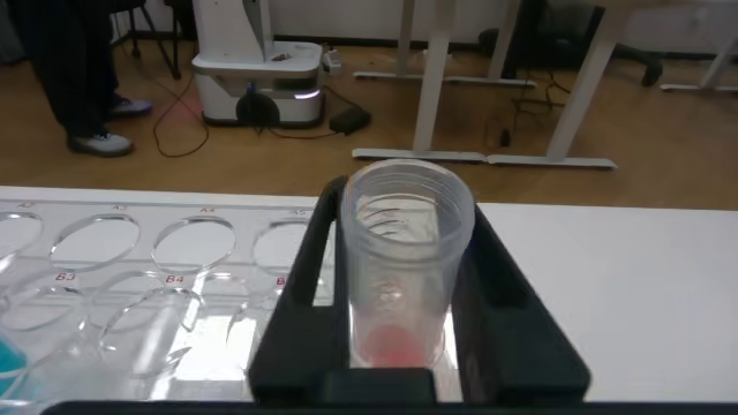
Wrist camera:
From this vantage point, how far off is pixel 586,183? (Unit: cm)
157.1

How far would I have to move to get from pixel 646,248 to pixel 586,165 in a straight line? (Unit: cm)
163.4

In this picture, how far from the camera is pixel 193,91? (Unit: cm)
208.6

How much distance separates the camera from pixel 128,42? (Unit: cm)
268.3

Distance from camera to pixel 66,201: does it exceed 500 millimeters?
No.

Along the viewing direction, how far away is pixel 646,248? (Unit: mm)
243

